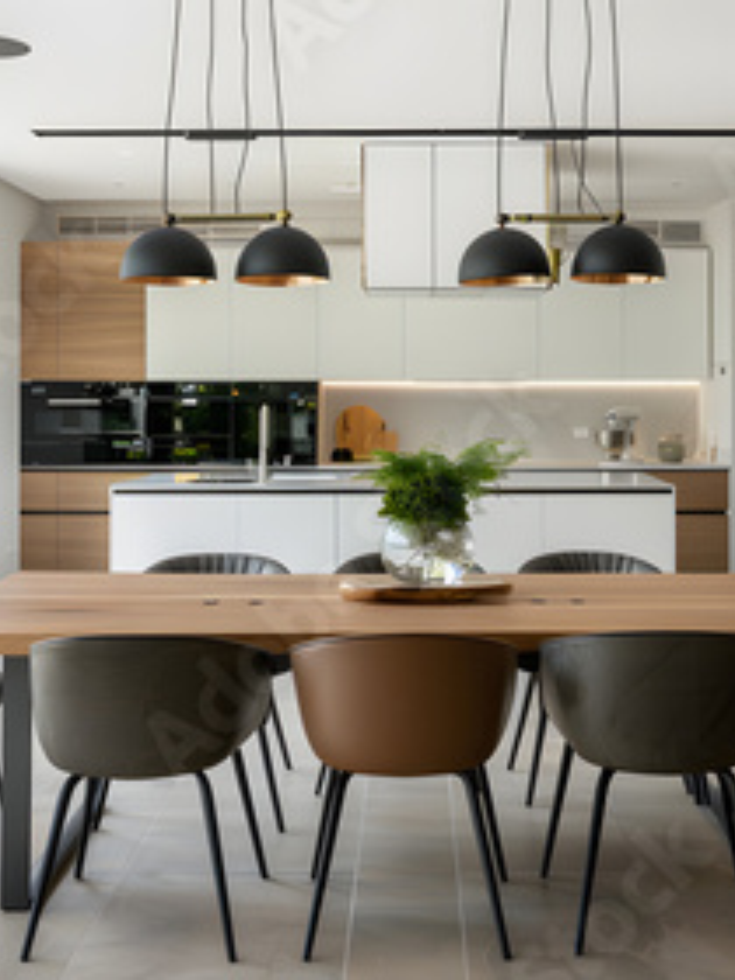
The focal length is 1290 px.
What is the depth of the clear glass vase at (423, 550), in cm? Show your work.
Edge pixels: (380, 555), (476, 563)
Actual size ~ 28.7 cm
Size in pixels = sqrt((476 - 380)**2 + (563 - 555)**2) = 96 px
Depth = focal length * actual size / size in pixels = 1290 * 28.7 / 96 = 385.7 cm
